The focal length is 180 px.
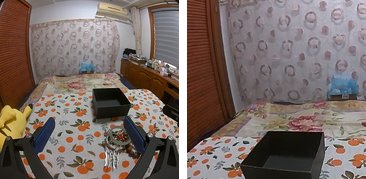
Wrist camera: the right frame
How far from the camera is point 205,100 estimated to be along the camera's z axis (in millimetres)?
1295

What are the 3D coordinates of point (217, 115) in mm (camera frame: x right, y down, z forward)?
(-490, 188, 1415)

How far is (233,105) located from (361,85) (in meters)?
1.726

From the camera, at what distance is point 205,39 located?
133.6 centimetres

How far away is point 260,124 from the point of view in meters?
1.311

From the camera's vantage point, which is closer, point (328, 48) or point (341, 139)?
point (341, 139)

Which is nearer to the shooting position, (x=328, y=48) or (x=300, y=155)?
(x=300, y=155)

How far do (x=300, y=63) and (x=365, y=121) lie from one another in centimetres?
126.2

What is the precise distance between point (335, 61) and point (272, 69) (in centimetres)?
78.9

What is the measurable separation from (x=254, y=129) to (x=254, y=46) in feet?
4.597

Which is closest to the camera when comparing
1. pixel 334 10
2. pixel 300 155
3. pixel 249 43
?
pixel 300 155

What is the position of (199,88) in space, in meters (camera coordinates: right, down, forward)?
(-0.571, -0.031, 1.246)

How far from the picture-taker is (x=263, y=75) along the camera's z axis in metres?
2.375

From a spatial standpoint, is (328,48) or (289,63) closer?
(328,48)

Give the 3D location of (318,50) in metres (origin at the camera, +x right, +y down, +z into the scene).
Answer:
(0.484, -0.487, 2.105)

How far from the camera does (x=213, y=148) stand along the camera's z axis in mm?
477

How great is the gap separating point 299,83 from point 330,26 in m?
0.821

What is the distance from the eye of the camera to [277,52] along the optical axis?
88.55 inches

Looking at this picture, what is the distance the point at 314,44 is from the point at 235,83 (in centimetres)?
119.3

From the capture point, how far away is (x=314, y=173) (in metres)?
0.253

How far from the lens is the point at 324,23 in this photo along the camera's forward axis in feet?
6.586

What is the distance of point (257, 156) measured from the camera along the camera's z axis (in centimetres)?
34.1

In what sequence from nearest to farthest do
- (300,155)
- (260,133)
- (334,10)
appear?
1. (300,155)
2. (260,133)
3. (334,10)
